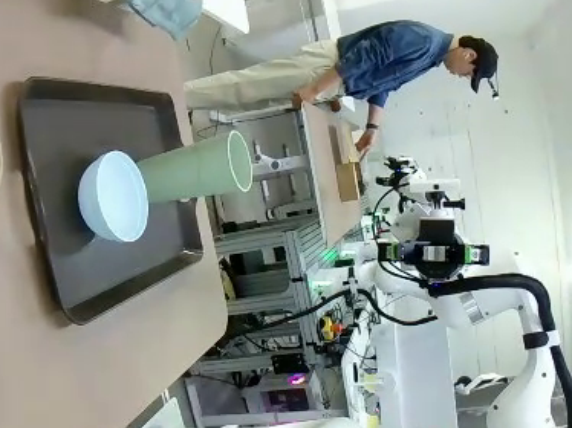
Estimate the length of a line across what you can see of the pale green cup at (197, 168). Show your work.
Physical size ≈ 7.3 cm
Endpoints: (190, 145), (205, 195)
Apparent size = √((205 - 190)² + (195 - 145)²) = 52 px
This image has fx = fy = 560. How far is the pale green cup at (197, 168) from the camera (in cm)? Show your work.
Depth = focal length × physical size / apparent size = 560 × 7.3 / 52 = 78.6 cm
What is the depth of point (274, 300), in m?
2.517
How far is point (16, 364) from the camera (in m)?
0.513
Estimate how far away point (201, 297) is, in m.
0.968
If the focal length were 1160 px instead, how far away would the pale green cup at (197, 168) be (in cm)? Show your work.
Depth = focal length × physical size / apparent size = 1160 × 7.3 / 52 = 162.8 cm
